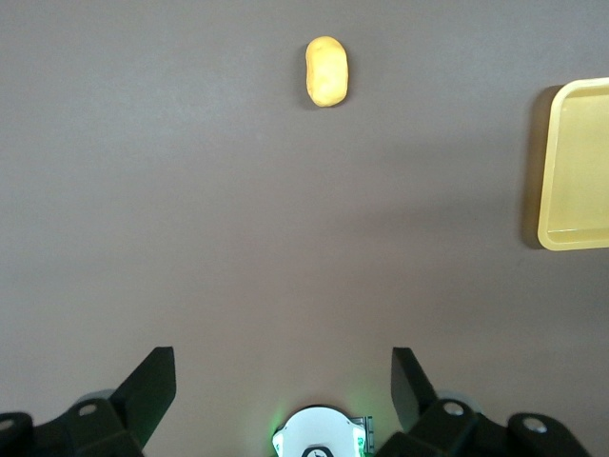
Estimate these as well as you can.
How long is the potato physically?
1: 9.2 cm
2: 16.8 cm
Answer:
1
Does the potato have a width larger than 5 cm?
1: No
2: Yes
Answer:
2
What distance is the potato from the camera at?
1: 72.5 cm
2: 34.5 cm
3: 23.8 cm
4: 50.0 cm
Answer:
4
